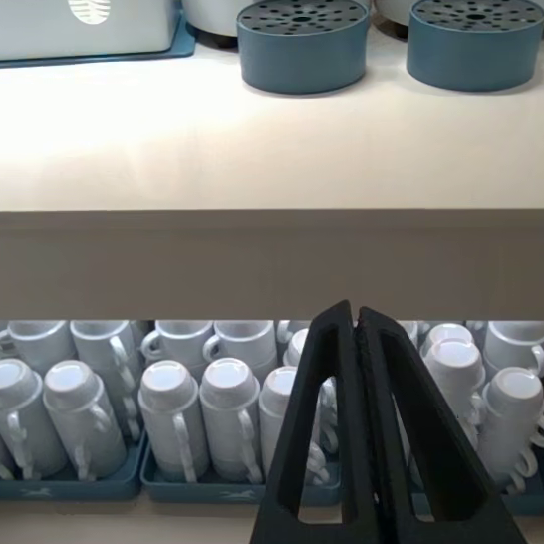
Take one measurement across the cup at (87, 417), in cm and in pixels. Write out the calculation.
Real size ≈ 7.8 cm
Edges: (56, 431), (111, 408)
Size in the image = sqrt((111 - 56)^2 + (431 - 408)^2) = 60 px
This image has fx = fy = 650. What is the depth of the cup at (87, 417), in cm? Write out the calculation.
Depth = focal length * real size / size in the image = 650 * 7.8 / 60 = 84.5 cm
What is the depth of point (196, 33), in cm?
70.7
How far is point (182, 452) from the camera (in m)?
0.81
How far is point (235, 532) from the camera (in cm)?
83.3
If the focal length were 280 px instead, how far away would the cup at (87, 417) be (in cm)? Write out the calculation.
Depth = focal length * real size / size in the image = 280 * 7.8 / 60 = 36.4 cm
